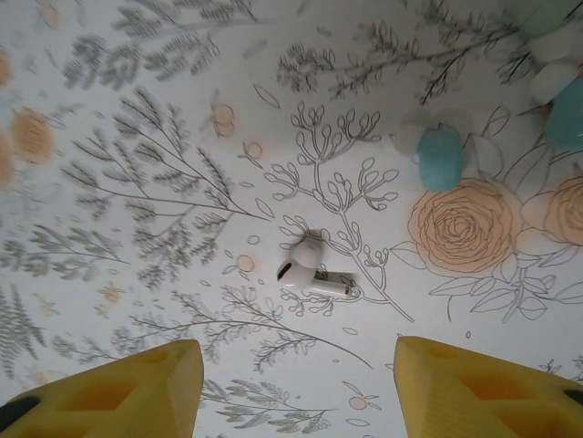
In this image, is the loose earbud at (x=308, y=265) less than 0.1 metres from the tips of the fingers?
yes

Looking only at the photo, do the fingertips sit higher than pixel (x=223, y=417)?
yes

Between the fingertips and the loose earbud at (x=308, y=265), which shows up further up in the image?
the loose earbud at (x=308, y=265)

